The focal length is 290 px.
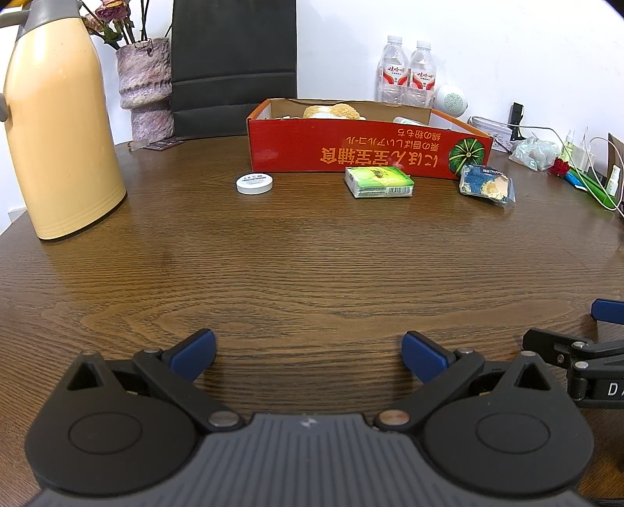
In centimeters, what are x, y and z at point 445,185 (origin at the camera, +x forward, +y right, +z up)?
(33.9, 17.3, 10.0)

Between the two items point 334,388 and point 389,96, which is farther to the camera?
point 389,96

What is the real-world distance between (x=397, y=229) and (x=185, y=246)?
182 millimetres

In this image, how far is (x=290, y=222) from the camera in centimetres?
25.4

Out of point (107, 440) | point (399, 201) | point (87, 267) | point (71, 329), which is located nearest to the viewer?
point (107, 440)

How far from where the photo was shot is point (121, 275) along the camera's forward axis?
0.643 ft

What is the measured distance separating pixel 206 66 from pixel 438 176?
17.97 inches

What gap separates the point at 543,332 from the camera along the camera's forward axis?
0.412 ft

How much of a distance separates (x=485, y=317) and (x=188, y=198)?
0.30 m

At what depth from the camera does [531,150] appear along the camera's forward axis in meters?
0.47

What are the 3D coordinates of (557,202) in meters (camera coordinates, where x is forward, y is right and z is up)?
(0.345, 0.406, 0.100)

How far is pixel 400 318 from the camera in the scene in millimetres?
170

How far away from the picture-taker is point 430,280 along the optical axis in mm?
196

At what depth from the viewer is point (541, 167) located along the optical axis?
47.4cm

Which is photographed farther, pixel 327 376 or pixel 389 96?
pixel 389 96

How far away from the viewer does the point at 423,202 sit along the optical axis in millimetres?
295

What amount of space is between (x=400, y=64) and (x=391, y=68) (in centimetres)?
2.4

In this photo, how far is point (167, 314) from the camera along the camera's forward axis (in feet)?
0.55

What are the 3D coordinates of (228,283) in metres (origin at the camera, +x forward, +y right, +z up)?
(0.193, -0.056, -0.014)

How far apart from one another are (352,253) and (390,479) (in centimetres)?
18.7

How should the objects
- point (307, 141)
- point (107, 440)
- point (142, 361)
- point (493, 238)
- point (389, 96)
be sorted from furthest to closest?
point (389, 96)
point (307, 141)
point (493, 238)
point (142, 361)
point (107, 440)

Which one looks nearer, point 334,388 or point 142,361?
point 142,361

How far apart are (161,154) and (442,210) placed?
0.46m
